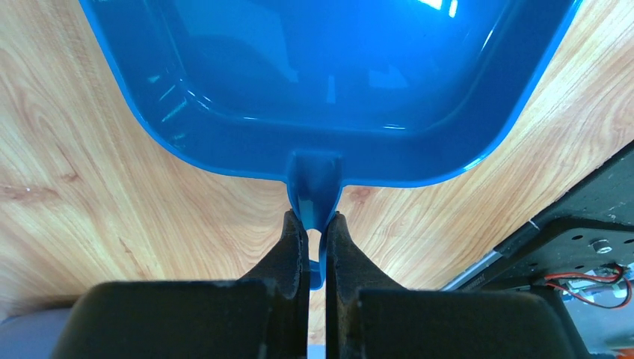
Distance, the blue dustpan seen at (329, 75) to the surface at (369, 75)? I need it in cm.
Measured point to point, the blue dustpan seen at (329, 75) and the surface at (369, 75) are 1.4 centimetres apart.

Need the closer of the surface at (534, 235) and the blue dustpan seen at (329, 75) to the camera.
When the surface at (534, 235) and the blue dustpan seen at (329, 75) are compared by distance to the camera, the closer is the blue dustpan seen at (329, 75).

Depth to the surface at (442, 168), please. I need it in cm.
The camera is separated from the surface at (442, 168) by 11.0 centimetres.

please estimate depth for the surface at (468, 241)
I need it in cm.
Relative to the camera, the surface at (468, 241) sits at a depth of 22.1 centimetres.

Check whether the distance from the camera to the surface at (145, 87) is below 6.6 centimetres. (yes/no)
no

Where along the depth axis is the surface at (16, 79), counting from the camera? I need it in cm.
The camera is separated from the surface at (16, 79) by 11.1 centimetres.

